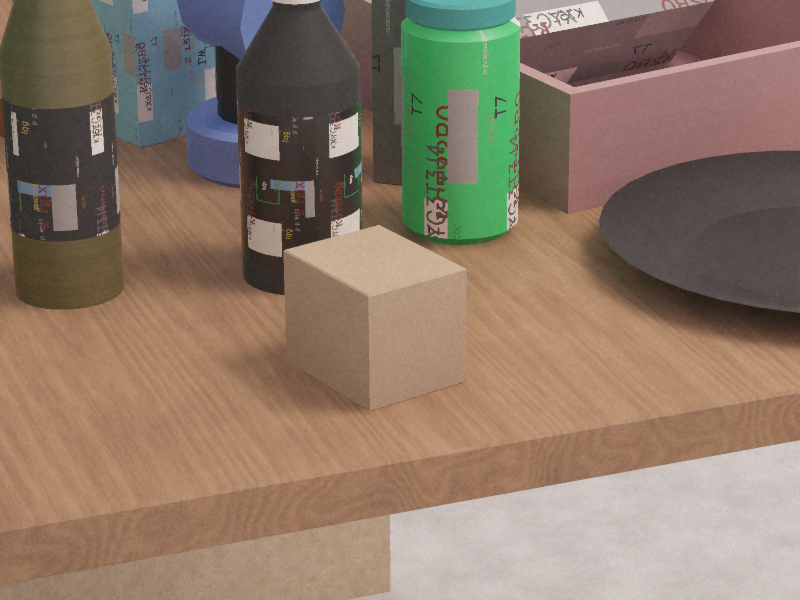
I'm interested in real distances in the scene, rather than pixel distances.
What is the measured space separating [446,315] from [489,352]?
64 mm

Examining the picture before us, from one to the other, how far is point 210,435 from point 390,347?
9.9cm

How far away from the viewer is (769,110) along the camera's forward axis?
5.073 feet

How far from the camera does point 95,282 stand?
53.54 inches

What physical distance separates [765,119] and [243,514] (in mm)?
526

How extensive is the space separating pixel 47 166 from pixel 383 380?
230mm

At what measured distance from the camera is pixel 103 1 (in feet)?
5.220

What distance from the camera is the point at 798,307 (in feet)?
4.318

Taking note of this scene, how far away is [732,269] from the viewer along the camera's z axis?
1396 mm

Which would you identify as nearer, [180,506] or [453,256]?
[180,506]

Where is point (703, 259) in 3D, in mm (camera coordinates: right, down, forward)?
(171, -23, 1410)

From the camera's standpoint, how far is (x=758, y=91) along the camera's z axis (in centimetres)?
153.6

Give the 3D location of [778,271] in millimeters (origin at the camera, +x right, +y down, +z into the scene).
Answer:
(211, -16, 1393)

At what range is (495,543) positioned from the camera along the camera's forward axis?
294.4cm

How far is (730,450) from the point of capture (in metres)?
1.258

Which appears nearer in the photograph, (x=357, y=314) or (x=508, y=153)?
(x=357, y=314)
